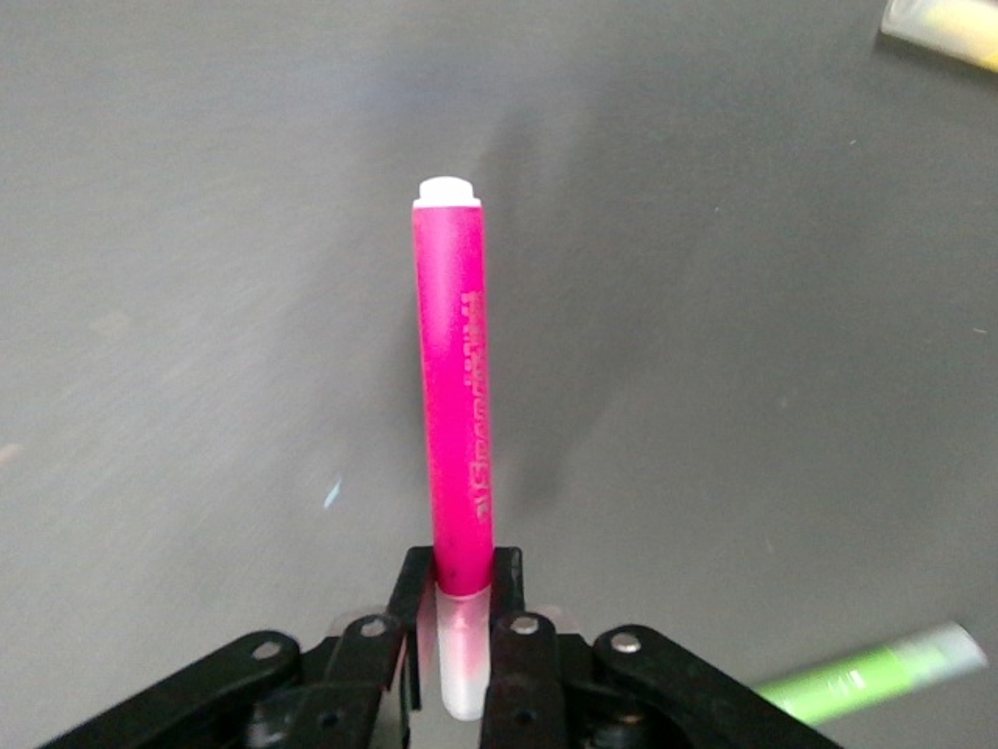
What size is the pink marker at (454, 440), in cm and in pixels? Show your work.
True size ≈ 13.4 cm
Edge pixels: (447, 176), (463, 718)
Apparent size = √((463 - 447)² + (718 - 176)²) = 542 px
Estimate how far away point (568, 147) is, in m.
0.19
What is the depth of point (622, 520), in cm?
23.0
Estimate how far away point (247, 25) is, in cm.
16.6
